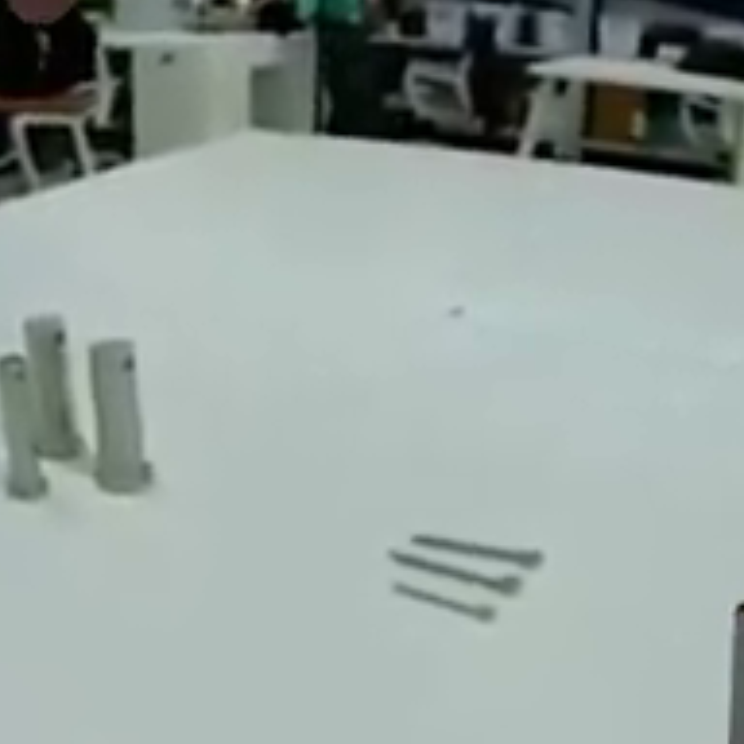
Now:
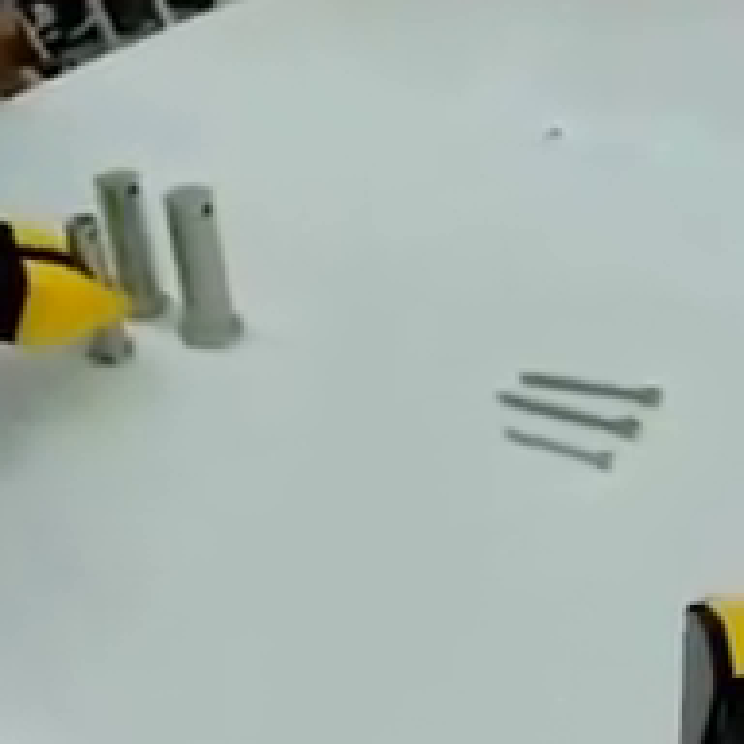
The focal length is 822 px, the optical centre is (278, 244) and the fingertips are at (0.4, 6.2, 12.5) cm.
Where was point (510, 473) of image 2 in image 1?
[398, 625]
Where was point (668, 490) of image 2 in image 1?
[547, 642]
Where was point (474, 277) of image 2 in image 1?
[371, 443]
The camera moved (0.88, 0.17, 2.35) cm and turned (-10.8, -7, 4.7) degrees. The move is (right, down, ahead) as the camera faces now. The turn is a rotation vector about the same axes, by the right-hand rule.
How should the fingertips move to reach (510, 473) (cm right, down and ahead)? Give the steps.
Match in image 1: (398, 625)
Lens distortion: too large to triangulate
Depth ≈ 24.9 cm
Right of the camera ≈ 7.5 cm
Down from the camera ≈ 7.4 cm
Offset = (right, down, depth) - fingertips = (7.5, 7.4, 24.9) - (0.4, 6.2, 12.5) = (7.1, 1.2, 12.4) cm
Is that point where the fingertips would close? no
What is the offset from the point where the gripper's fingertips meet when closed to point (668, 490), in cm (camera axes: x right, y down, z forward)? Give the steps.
Match in image 1: (547, 642)
Lens distortion: too large to triangulate
Depth ≈ 23.0 cm
Right of the camera ≈ 12.3 cm
Down from the camera ≈ 7.8 cm
Offset = (right, down, depth) - fingertips = (12.3, 7.8, 23.0) - (0.4, 6.2, 12.5) = (11.9, 1.6, 10.5) cm
Is that point where the fingertips would close? no
